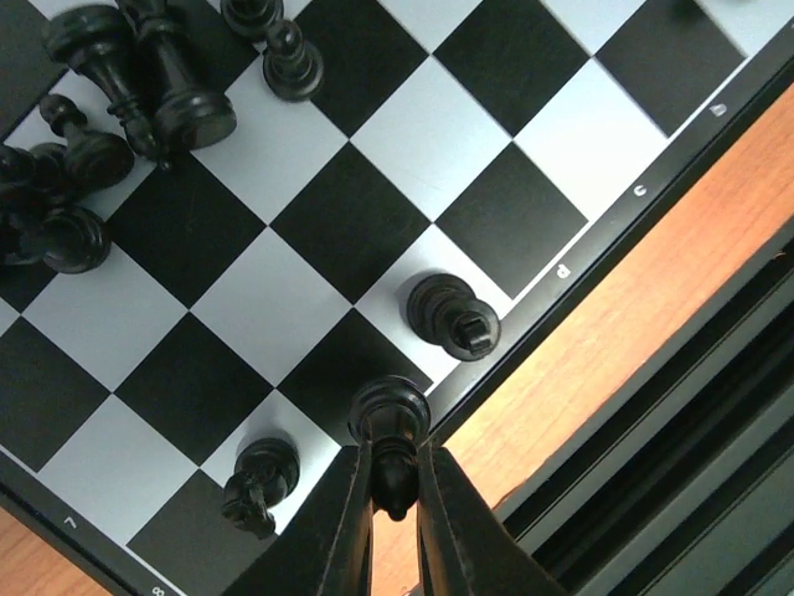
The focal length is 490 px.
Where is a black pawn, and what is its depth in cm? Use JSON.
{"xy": [293, 67], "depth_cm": 11.4}
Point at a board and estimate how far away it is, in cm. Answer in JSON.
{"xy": [486, 142], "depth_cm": 13.1}
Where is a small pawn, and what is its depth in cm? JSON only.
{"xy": [101, 160], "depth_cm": 11.6}
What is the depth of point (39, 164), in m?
0.113
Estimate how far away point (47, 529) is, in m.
0.134
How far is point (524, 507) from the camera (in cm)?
17.0
